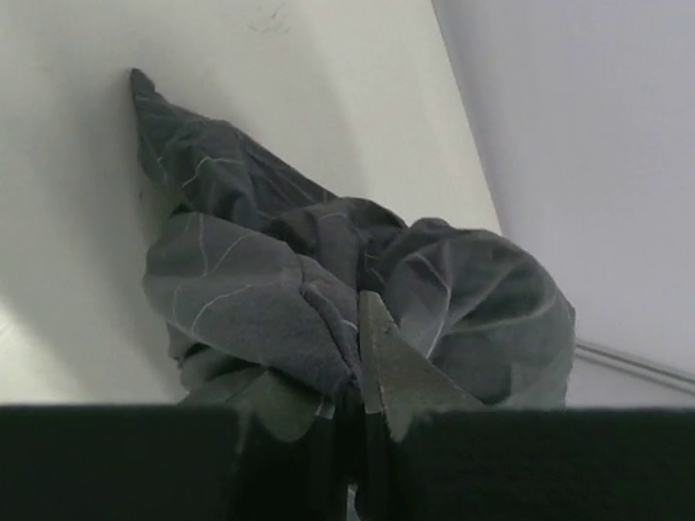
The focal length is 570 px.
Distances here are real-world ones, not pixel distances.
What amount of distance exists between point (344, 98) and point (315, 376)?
53.1 centimetres

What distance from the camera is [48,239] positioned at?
0.400m

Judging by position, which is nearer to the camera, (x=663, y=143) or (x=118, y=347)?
(x=118, y=347)

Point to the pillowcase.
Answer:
(330, 299)

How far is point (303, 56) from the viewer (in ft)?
1.742

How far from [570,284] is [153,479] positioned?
1082 millimetres

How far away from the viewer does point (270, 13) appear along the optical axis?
49.1 cm

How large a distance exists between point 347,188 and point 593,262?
528 mm

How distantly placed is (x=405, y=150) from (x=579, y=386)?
0.701 meters

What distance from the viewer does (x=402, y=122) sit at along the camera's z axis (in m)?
0.672

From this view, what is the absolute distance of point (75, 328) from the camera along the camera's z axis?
432 millimetres

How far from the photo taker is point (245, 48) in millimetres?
481

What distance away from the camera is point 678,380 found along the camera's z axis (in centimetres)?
104.5

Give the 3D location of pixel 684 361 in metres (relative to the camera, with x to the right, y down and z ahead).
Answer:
(0.600, 0.181, 1.012)

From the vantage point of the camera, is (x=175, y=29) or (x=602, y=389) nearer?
(x=175, y=29)

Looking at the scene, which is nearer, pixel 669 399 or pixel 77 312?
pixel 77 312

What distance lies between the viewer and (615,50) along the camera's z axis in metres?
0.629

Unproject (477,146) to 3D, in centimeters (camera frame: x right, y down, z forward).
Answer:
(20.2, -18.1, 89.2)
